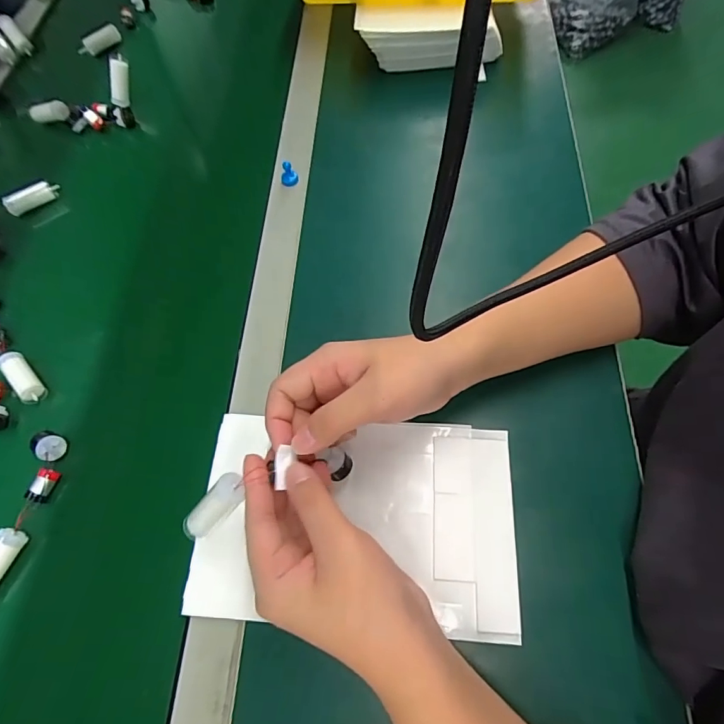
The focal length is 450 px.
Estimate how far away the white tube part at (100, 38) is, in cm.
63.5
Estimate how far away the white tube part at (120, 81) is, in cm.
57.0
